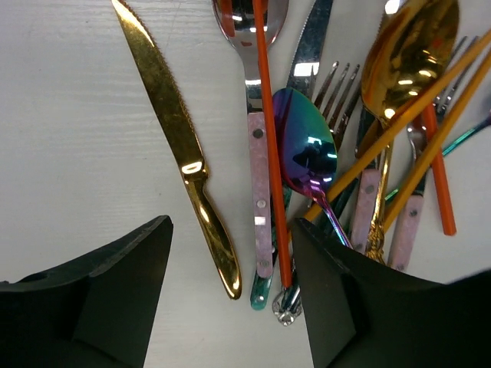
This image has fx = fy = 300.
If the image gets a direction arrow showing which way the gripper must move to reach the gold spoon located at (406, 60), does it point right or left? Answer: Right
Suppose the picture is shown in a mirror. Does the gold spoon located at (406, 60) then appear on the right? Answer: No
